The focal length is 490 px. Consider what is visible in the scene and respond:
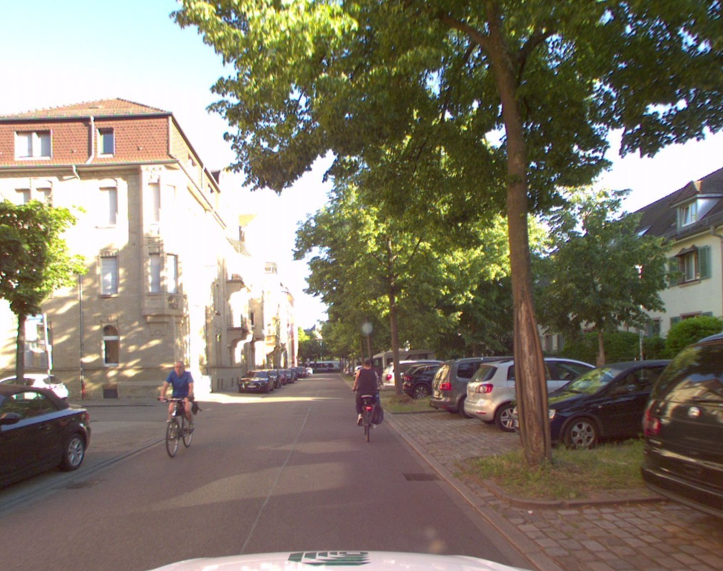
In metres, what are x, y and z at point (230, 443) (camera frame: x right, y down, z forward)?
(-2.74, 3.20, 9.51)

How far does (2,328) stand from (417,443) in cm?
2401

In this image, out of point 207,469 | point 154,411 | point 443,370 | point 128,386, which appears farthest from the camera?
point 128,386

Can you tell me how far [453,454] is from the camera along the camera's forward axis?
8.00 meters

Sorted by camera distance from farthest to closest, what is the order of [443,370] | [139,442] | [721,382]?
[443,370] → [139,442] → [721,382]

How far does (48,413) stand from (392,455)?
5521 millimetres

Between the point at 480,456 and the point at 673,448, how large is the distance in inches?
129

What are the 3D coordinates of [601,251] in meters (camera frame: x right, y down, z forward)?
(7.77, -0.98, 17.19)

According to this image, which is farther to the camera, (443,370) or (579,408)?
(443,370)

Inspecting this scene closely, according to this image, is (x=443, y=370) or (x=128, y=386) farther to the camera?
(x=128, y=386)

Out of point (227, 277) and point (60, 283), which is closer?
point (60, 283)

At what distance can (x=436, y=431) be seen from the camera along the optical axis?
1082cm

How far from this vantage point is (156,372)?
78.0ft

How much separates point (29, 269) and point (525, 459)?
16367mm

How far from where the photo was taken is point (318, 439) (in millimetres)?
9839

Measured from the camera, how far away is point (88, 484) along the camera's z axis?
650 cm

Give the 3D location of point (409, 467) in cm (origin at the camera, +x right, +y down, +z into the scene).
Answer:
(71, 278, 727)

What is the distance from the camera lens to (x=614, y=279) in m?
15.0

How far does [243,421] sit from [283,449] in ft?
17.3

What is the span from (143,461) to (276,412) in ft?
25.8

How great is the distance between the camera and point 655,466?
14.1 feet

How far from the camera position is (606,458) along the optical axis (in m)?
6.57

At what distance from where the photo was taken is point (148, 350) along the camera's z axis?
23.9m
